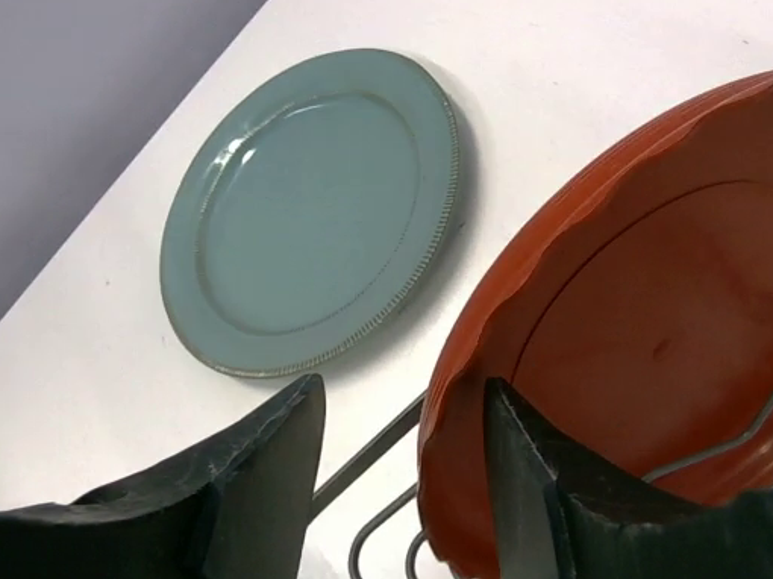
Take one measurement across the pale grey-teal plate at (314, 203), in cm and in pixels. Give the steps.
True size: about 21.8 cm
Opposite edges: (181, 342), (438, 86)
Size in pixels = sqrt((438 - 181)^2 + (342 - 86)^2) = 363 px
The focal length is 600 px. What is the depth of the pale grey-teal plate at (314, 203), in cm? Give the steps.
Distance from the camera = focal length * true size / size in pixels = 600 * 21.8 / 363 = 36.0 cm
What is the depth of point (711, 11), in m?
0.30
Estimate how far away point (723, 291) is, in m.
0.17
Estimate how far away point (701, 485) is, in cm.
20.7
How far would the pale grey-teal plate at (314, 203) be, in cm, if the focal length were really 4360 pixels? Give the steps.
Distance from the camera = focal length * true size / size in pixels = 4360 * 21.8 / 363 = 261.8 cm
